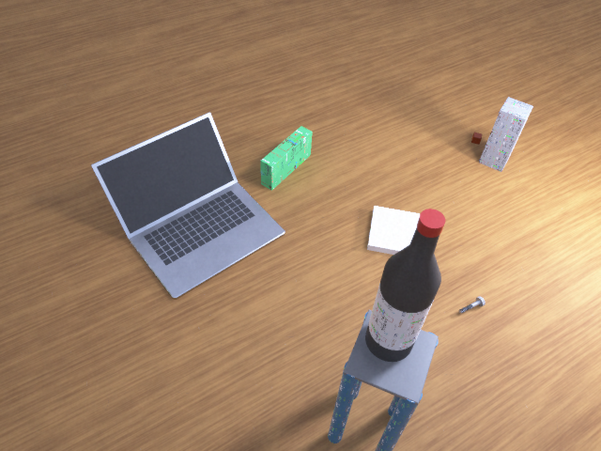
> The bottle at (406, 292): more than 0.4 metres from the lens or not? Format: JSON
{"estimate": true}
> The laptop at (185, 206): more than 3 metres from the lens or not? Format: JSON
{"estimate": false}
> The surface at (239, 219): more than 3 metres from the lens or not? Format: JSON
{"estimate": false}
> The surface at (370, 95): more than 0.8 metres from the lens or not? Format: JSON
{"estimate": true}
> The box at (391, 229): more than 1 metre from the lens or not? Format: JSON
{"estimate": true}
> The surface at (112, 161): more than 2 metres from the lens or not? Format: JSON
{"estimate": false}
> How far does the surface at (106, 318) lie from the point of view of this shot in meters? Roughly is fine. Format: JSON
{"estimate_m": 1.2}
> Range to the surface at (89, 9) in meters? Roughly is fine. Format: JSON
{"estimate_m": 2.0}
